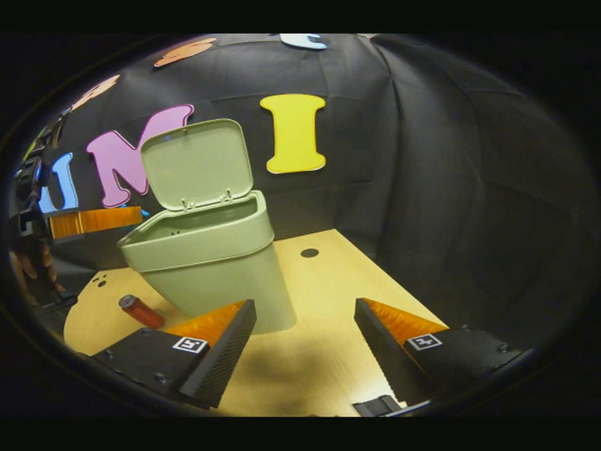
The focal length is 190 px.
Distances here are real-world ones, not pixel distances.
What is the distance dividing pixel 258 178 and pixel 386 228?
52.3 cm

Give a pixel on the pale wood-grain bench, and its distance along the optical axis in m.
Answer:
(332, 275), 0.446 m

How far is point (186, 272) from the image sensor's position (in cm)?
18.2

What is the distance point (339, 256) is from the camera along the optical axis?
522 mm

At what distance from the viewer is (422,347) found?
52 millimetres

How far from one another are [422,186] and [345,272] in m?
0.380

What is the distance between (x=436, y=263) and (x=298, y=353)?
520mm

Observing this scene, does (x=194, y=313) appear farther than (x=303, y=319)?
No

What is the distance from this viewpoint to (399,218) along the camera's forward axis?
2.072 feet

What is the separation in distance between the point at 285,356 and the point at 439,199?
58.7 cm

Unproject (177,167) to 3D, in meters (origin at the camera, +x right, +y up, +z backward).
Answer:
(-0.204, 0.115, -0.248)

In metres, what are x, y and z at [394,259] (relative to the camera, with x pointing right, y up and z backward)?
(0.372, -0.146, -0.670)

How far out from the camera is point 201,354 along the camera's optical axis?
2.16 inches

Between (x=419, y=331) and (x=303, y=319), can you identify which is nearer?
(x=419, y=331)

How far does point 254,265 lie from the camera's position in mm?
201

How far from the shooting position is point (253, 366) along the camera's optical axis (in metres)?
0.220

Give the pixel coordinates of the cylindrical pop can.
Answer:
[141,311]

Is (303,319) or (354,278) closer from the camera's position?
(303,319)

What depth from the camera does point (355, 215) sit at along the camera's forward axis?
2.223ft
